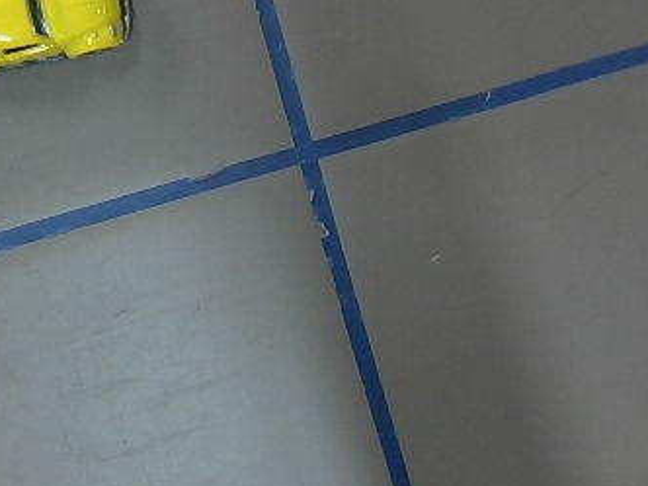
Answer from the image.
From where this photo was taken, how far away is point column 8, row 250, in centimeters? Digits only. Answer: 47.5
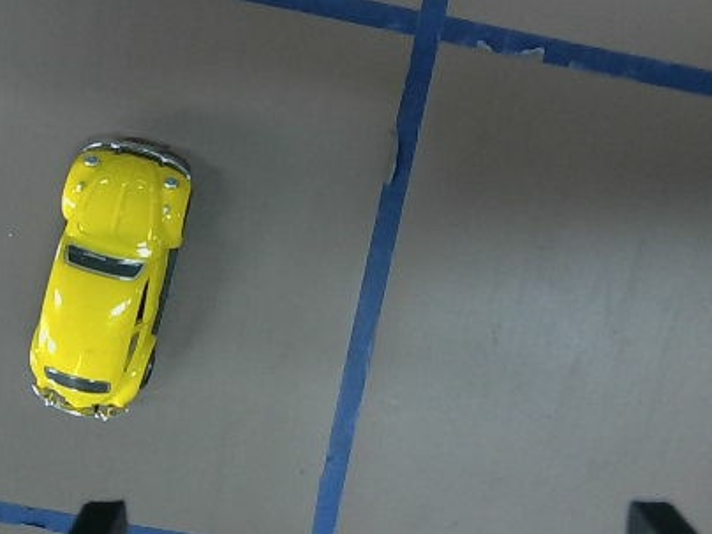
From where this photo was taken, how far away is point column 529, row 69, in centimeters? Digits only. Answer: 32.5
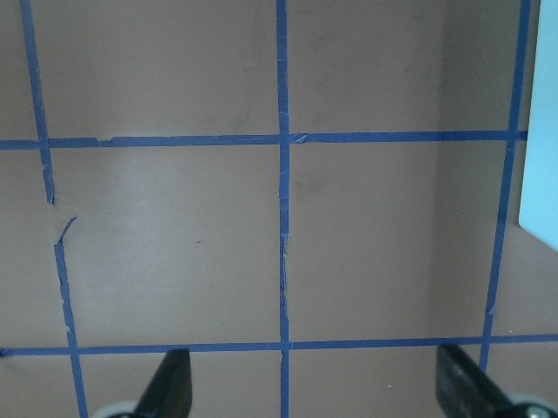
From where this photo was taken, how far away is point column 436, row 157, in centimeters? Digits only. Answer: 42.5
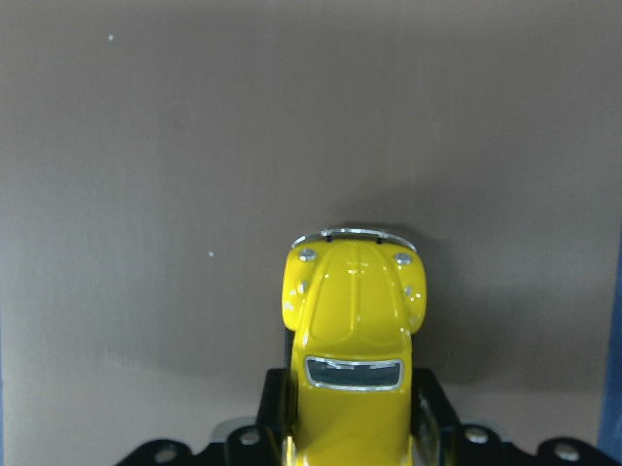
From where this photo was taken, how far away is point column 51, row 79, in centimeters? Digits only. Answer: 16.4
